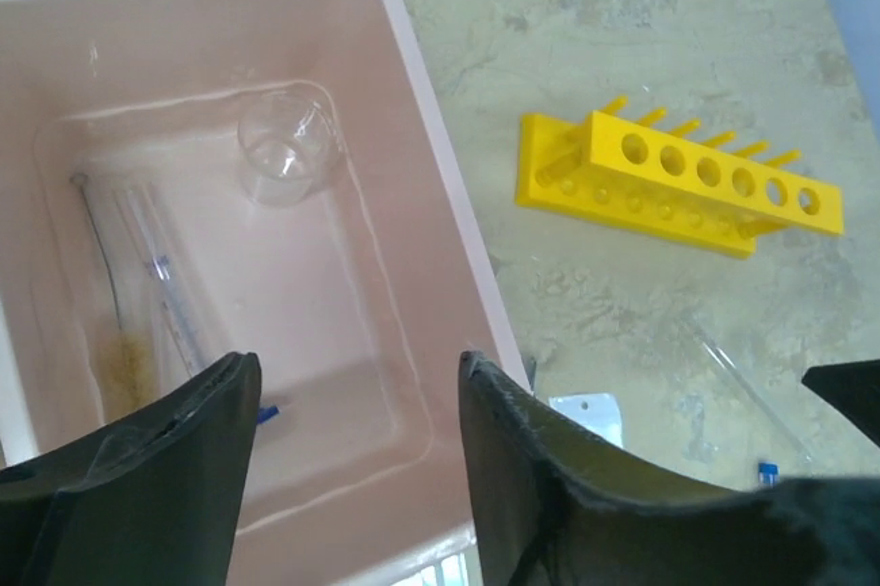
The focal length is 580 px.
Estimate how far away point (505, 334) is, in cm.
27.7
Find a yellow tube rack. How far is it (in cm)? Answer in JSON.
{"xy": [612, 172], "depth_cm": 38.4}
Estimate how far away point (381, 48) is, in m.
0.30
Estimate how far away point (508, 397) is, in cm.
10.7
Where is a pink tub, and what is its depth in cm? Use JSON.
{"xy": [90, 68], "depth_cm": 29.9}
